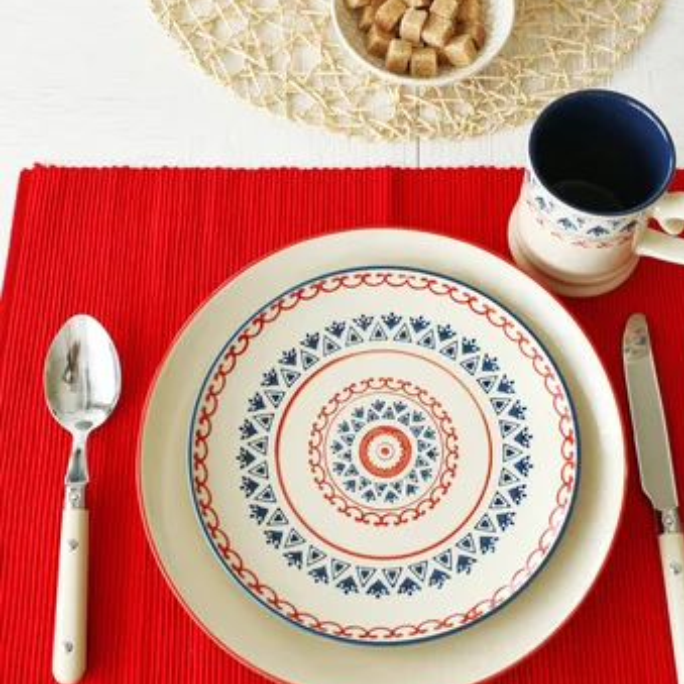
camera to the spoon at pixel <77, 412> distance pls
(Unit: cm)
I'd say 97.3 centimeters.
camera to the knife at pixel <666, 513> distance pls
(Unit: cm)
I'd say 94.6 centimeters.
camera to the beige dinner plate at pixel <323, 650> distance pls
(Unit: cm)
I'd say 90.9 centimeters.
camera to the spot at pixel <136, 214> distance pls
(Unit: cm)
I'd say 104.3 centimeters.
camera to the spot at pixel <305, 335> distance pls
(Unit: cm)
I'd say 98.0 centimeters.
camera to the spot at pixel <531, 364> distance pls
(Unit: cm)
I'd say 96.6 centimeters.
